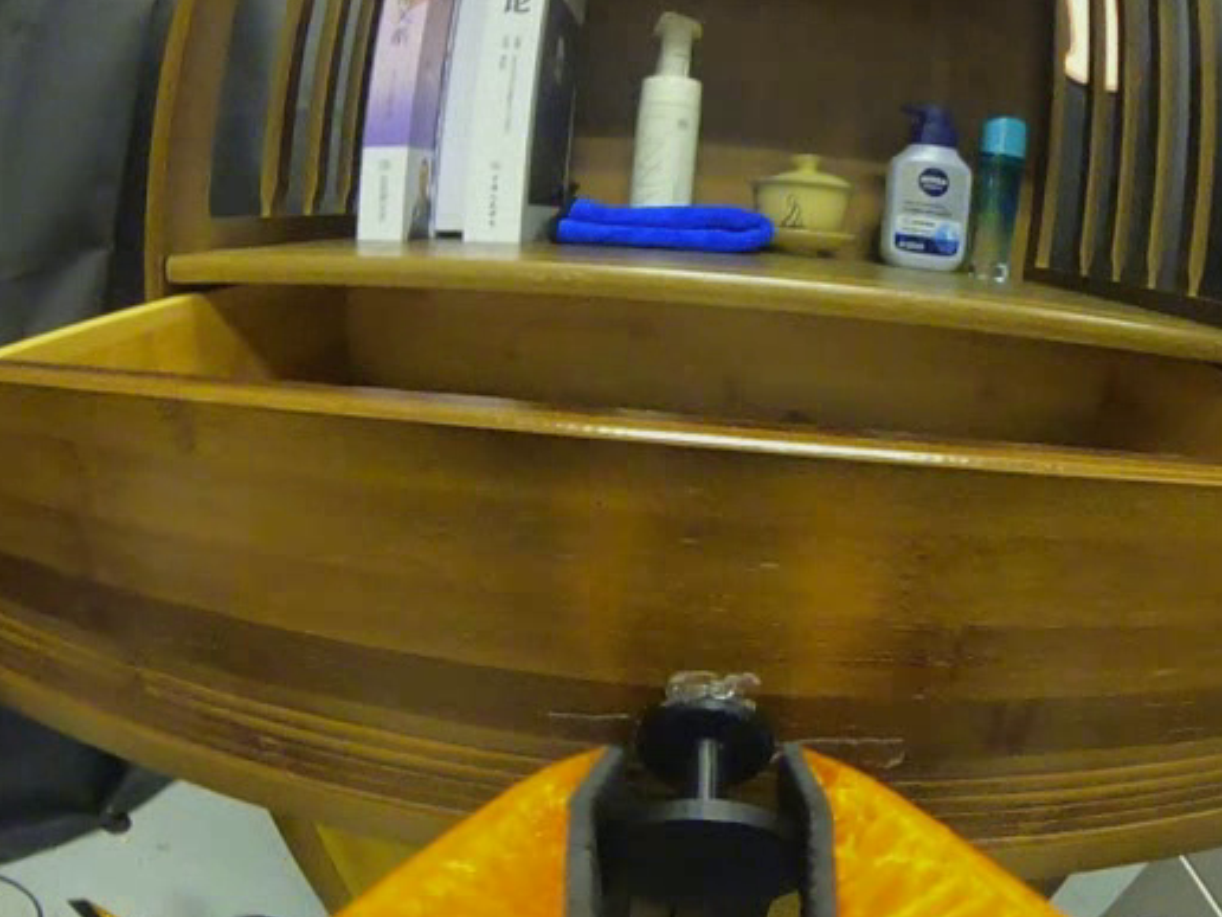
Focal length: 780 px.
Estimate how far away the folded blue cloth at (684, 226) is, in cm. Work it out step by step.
True size ≈ 13.2 cm
Opposite edges: (555, 221), (773, 231)
Size in the image = √((773 - 555)² + (231 - 221)²) = 218 px
Distance = focal length × true size / size in the image = 780 × 13.2 / 218 = 47.2 cm
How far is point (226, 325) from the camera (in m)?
0.304
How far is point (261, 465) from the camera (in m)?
0.139
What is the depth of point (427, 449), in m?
0.137
